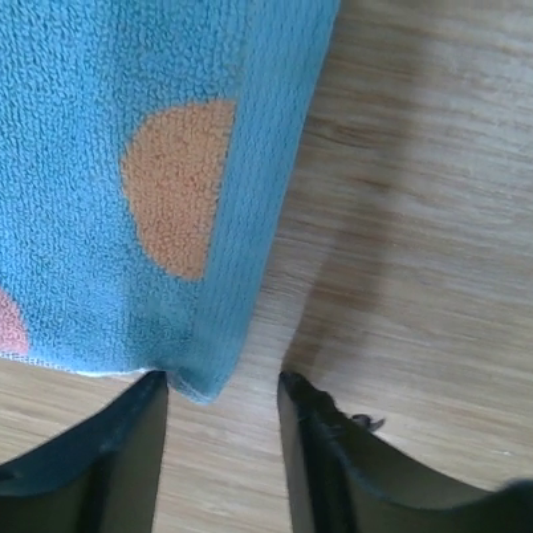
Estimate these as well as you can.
Which way must you shift to be aligned with the towel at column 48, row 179: left or right?
a: right
b: left
b
How much more must the gripper move forward for its fingers to be level with the towel?
a: 2.7 centimeters
b: 1.5 centimeters
b
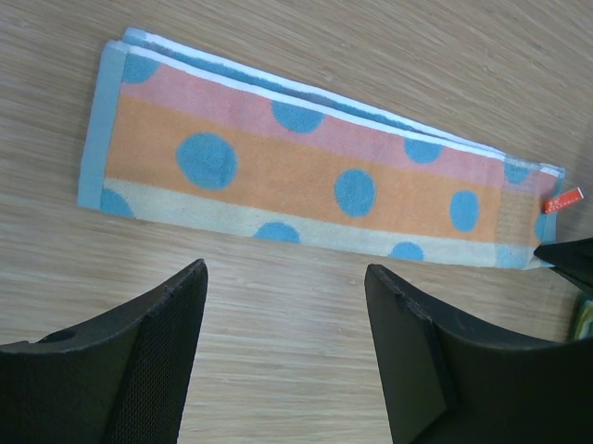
Which way must you shift to be aligned with the towel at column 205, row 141: left or right?
a: left
b: right
a
How much more must the gripper move forward for its fingers to be level with the towel?
a: 7.4 centimeters
b: 15.2 centimeters
b
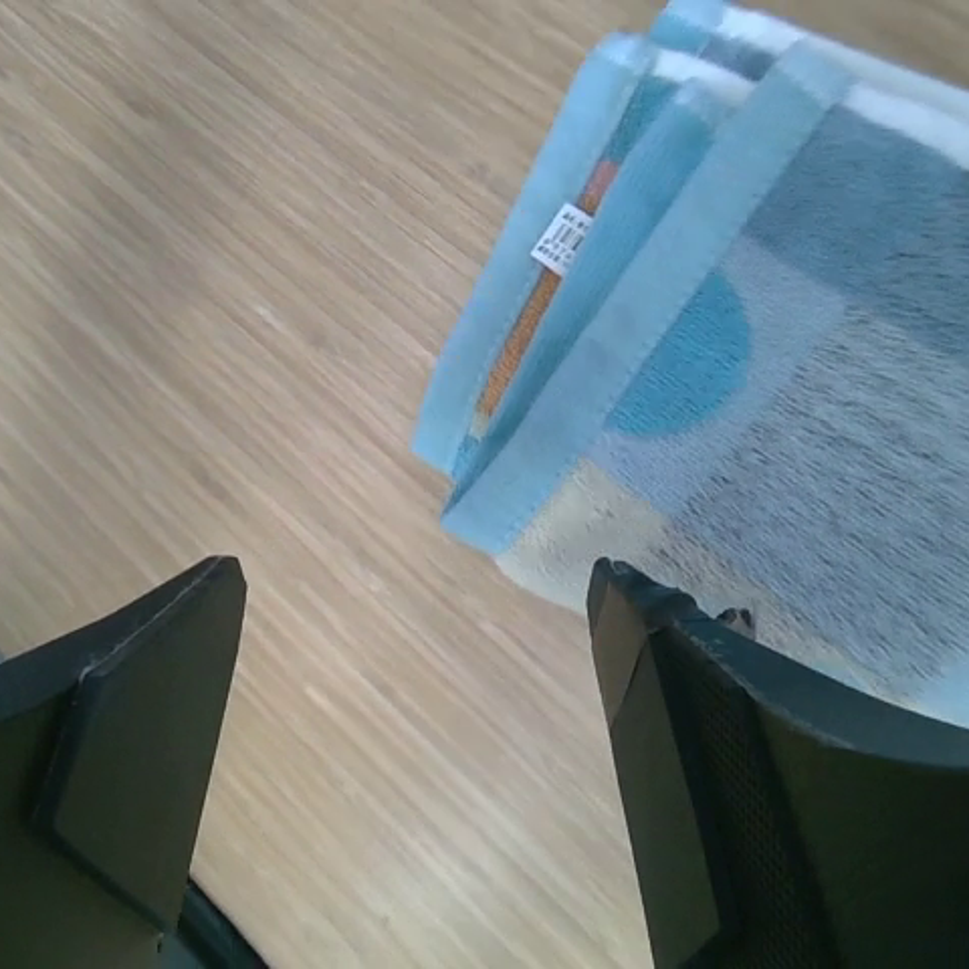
Which way must you shift to be aligned with the blue spotted towel at column 808, row 408: left or right?
a: left
b: right
b
How much more must the gripper move forward for its fingers to be level with the blue spotted towel at column 808, row 408?
a: 2.3 centimeters
b: 6.5 centimeters
c: 1.3 centimeters
d: 3.9 centimeters
d
